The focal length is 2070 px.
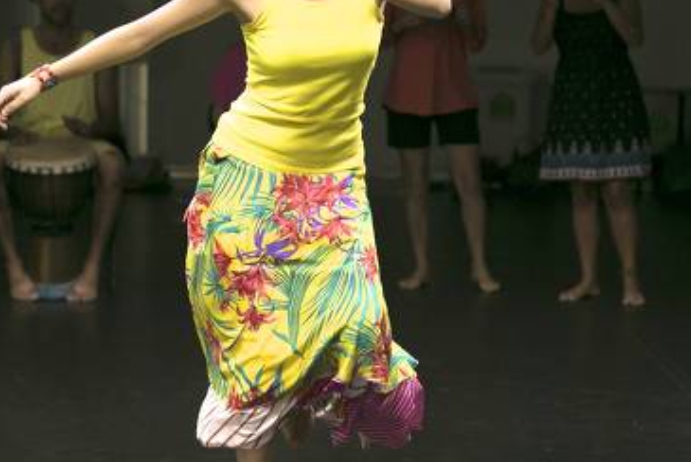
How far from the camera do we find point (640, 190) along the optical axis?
12.5 metres

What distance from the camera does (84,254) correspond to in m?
8.25

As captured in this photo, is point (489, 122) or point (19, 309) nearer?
point (19, 309)

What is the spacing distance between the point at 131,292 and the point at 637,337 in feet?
6.76

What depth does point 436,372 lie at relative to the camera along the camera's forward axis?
639 cm

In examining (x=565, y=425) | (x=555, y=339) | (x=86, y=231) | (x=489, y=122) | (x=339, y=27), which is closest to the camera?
(x=339, y=27)

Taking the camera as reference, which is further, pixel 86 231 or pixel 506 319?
pixel 86 231

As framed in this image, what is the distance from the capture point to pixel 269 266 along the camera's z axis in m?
4.00

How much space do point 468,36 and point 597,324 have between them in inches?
51.4

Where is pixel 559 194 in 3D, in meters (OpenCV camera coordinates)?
(1.28, -0.22, 12.44)

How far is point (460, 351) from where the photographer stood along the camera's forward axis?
677cm

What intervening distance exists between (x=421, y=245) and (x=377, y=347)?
4.08 meters

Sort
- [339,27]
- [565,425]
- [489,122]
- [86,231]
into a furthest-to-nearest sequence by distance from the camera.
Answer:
[489,122]
[86,231]
[565,425]
[339,27]

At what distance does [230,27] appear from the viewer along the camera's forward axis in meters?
13.2

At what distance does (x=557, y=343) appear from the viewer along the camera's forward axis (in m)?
6.92

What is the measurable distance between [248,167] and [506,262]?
5238mm

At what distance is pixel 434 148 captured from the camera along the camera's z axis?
13138 mm

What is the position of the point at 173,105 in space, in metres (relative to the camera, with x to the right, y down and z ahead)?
(-1.11, -0.81, 13.21)

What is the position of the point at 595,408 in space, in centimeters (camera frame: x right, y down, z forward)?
(70, 49, 584)

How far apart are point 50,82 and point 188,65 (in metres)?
9.35

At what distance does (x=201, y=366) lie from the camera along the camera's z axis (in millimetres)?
6468

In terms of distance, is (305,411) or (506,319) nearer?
(305,411)

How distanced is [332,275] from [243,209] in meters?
0.22
